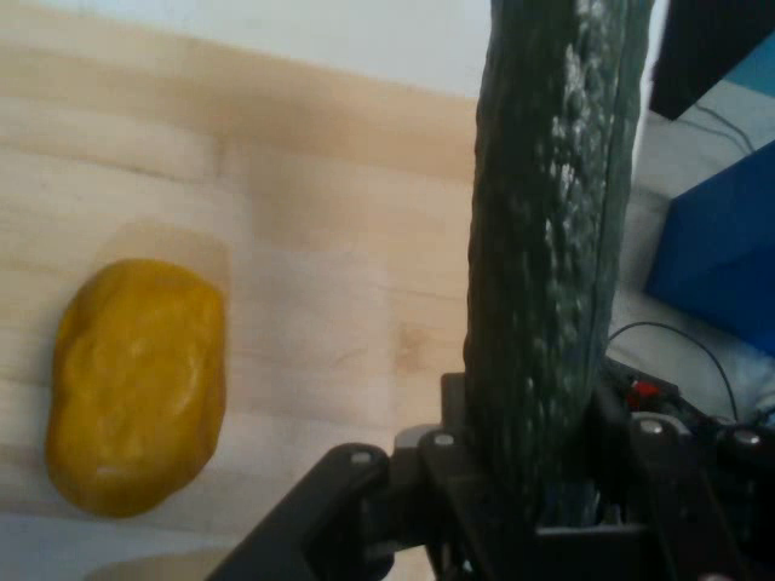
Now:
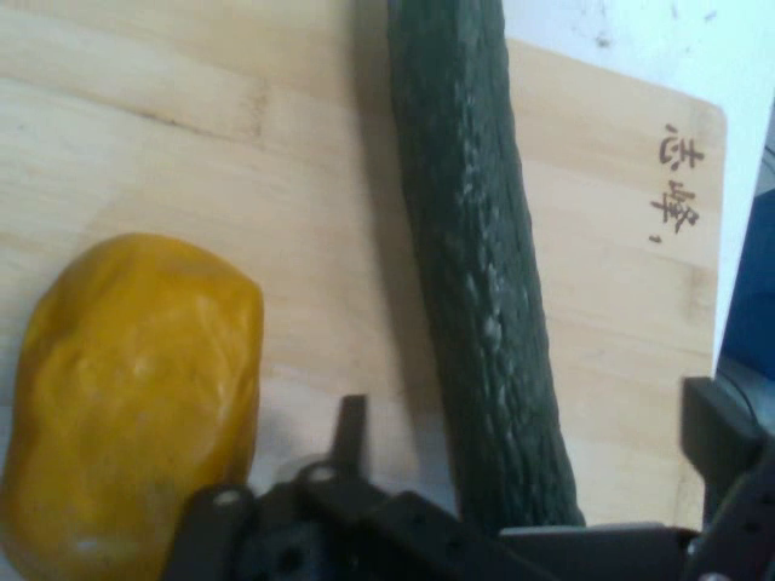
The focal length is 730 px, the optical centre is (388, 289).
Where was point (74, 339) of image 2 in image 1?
[89, 334]
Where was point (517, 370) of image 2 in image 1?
moved
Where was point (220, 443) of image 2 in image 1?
[194, 401]
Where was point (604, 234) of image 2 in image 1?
hidden
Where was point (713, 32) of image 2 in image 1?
hidden
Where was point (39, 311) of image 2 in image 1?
[65, 317]
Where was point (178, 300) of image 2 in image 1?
[159, 304]
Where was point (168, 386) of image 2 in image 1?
[155, 363]
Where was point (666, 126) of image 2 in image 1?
hidden
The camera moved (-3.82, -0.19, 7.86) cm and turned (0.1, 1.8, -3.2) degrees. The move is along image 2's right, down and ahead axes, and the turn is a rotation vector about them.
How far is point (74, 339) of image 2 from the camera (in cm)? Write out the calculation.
Same point in image 1: (89, 334)
Lens distortion: small
With the camera's turn undone = (89, 334) rotated by (-0.1, -1.8, 3.2) degrees = (60, 318)
Shift in y = 318 − 339 = -21 px
Pixels from centre = 318 − 289 = 29 px
Depth = (focal length × move down − pixels from centre × move ahead) ÷ shift = (730 × (-0.19) − 29 × 7.86) ÷ (-21) = (-138.7 − 227.94) ÷ (-21) = -366.64 ÷ (-21) = 17.5 cm
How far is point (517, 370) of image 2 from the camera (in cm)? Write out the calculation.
Same point in image 1: it moved, so can't triangulate
Depth by eye ≈ 20.2 cm
